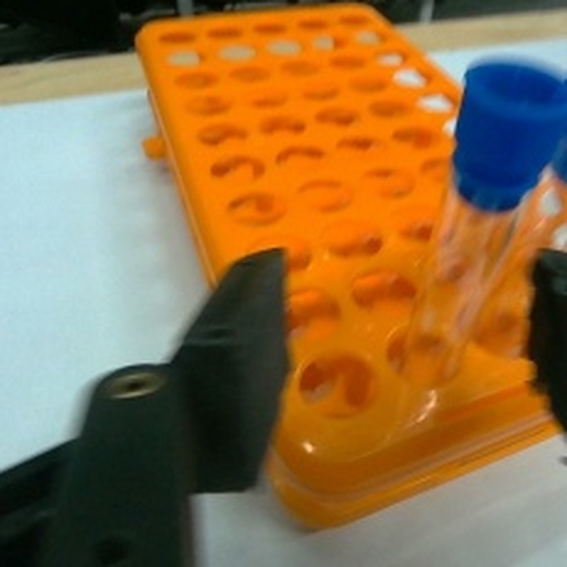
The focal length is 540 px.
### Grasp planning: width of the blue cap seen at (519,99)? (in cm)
1.4 cm.

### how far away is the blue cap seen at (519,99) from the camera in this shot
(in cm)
7.9 cm.

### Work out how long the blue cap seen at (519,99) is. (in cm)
2.2 cm.

